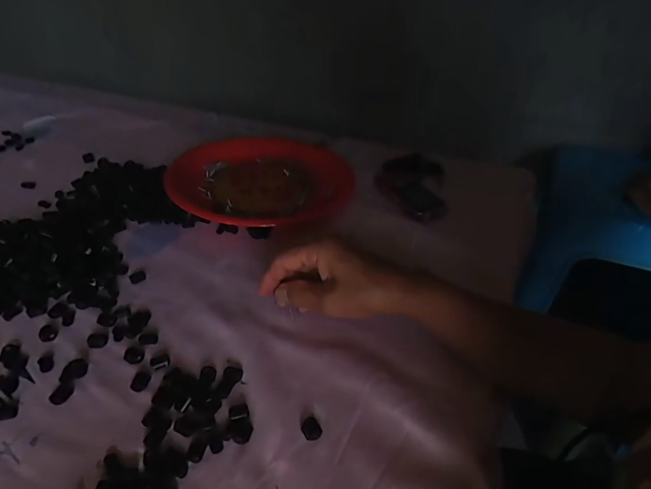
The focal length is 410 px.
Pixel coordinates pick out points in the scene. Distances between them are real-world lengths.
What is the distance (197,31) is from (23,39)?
65.6 centimetres

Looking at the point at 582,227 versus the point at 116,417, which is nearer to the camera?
the point at 116,417

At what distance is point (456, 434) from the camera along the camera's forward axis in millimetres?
305

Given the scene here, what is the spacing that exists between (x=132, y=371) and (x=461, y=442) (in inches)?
10.97

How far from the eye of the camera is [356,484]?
28.3 cm

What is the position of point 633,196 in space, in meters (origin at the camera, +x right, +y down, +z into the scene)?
(0.467, -0.073, 0.588)

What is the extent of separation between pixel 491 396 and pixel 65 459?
0.33 m

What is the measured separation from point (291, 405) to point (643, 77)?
107.6 centimetres

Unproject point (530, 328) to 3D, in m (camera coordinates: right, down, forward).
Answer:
(0.181, 0.075, 0.349)

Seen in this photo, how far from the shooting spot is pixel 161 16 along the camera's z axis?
82.8cm

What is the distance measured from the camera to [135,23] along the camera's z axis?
89.3 cm

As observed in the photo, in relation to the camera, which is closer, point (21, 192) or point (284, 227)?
point (284, 227)

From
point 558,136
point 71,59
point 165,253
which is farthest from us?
point 71,59

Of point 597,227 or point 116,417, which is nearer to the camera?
point 116,417

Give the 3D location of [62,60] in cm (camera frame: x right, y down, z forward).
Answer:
(-68.7, -48.3, 113.1)

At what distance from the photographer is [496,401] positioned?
332 mm

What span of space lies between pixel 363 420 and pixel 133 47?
997mm

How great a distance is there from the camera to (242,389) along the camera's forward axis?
0.35m

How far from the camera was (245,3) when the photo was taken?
60.0 cm

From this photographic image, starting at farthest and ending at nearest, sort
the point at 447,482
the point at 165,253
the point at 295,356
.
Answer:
the point at 165,253 > the point at 295,356 > the point at 447,482

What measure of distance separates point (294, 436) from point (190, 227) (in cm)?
32.0

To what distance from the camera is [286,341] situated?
0.39 m

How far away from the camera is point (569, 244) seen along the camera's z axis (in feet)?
2.03
